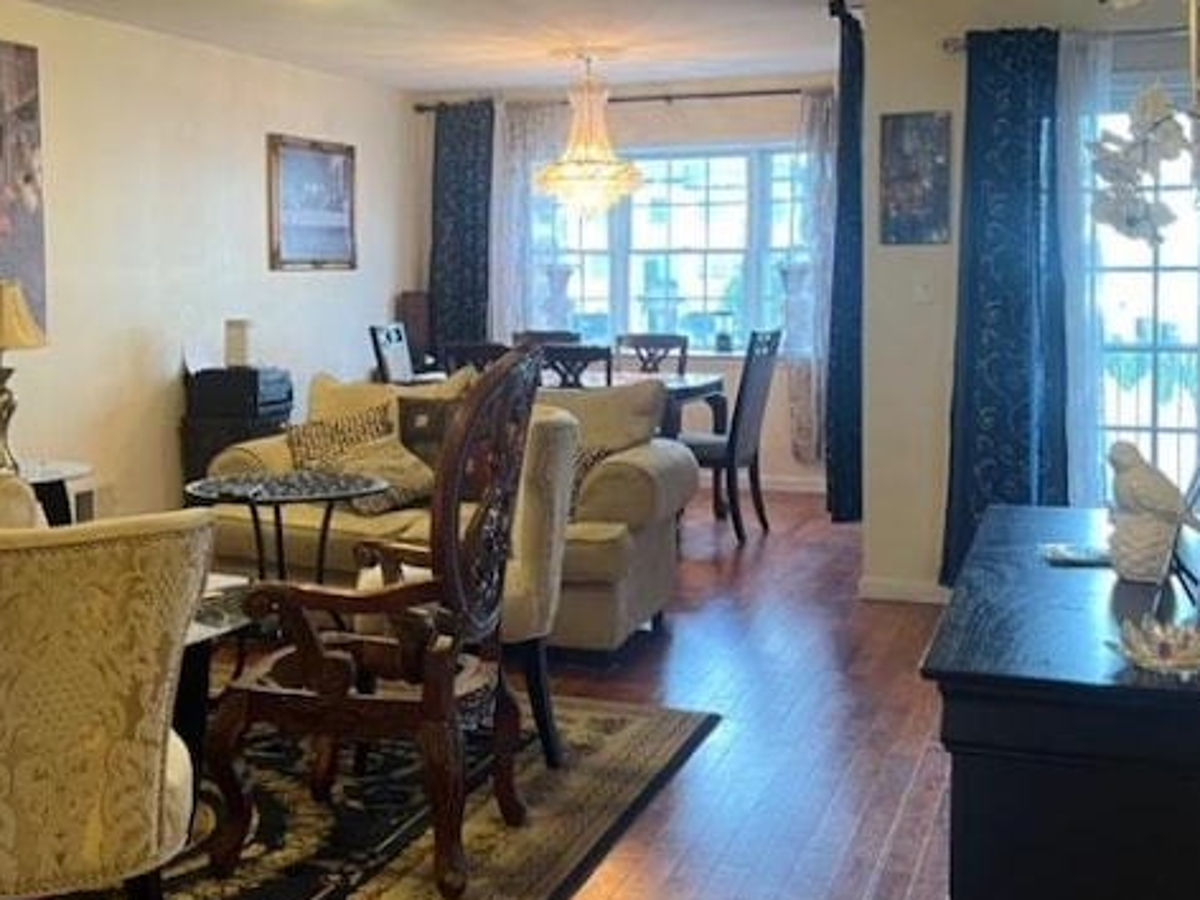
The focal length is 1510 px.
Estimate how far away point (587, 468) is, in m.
5.344
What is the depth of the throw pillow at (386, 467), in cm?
566.8
